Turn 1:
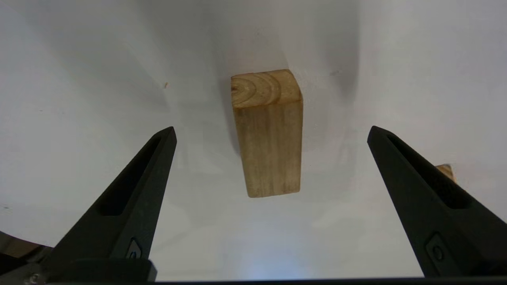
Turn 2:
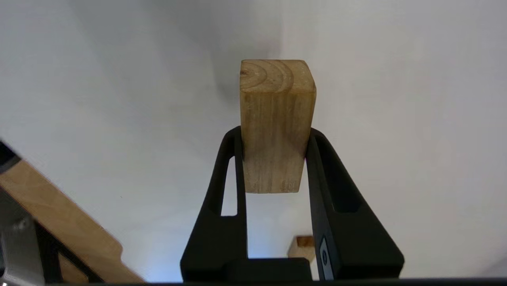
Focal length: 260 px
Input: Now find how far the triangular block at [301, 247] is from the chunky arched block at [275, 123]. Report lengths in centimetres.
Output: 25 cm.
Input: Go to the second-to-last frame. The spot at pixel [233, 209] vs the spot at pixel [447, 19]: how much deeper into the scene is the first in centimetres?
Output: 8 cm.
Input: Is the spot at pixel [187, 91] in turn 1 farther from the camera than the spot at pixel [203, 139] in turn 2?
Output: No.
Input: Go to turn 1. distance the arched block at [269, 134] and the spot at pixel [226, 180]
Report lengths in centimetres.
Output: 7 cm.
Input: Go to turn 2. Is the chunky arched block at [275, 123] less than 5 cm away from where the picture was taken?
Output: No.
